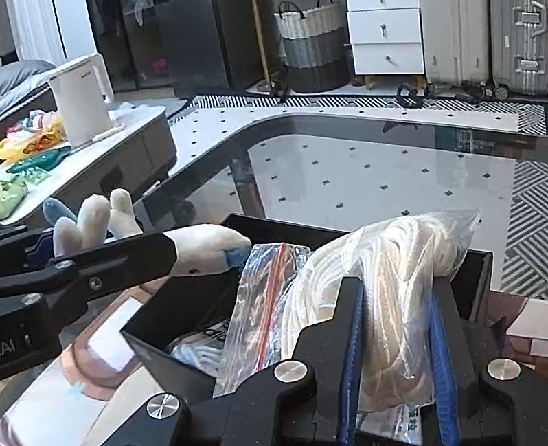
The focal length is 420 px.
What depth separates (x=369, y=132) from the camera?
1.795 ft

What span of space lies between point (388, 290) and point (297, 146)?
45.5 cm

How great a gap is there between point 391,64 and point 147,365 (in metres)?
1.864

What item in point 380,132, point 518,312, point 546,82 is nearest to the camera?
point 518,312

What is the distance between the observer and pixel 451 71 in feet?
5.412

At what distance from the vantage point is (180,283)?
25.7cm

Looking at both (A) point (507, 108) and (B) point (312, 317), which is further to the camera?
(A) point (507, 108)

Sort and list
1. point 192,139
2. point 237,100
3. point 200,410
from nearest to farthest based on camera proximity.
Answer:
point 200,410 → point 192,139 → point 237,100

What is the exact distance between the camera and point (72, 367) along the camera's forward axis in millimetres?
307

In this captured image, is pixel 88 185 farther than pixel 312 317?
Yes

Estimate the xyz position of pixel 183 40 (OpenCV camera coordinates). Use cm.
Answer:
(-57.9, -102.7, 227.0)

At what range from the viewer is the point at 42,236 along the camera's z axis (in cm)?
18.1

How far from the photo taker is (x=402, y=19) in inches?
64.28

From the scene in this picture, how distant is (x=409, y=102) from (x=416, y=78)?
0.696ft

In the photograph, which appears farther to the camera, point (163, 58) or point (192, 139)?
point (163, 58)

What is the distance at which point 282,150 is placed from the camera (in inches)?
21.66

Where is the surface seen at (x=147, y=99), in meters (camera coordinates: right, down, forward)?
(-0.879, -0.776, 2.646)

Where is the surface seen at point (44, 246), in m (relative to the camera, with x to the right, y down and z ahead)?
(-0.110, 0.013, 0.177)

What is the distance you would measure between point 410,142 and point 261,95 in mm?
1838

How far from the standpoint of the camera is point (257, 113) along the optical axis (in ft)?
6.587

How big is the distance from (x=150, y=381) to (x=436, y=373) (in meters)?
0.248

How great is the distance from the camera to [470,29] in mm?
1482

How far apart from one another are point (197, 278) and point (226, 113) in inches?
76.30
